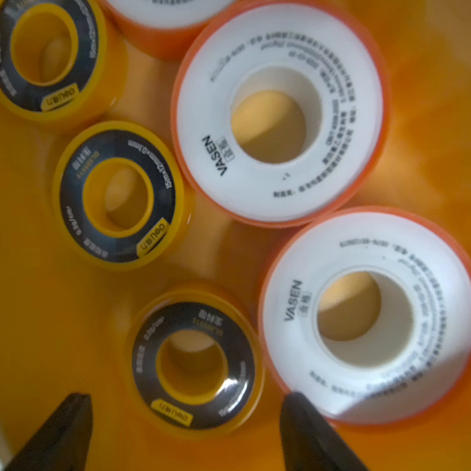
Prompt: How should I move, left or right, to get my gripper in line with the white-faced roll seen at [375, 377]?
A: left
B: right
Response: B

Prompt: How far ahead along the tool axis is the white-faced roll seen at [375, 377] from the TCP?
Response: 0.4 inches

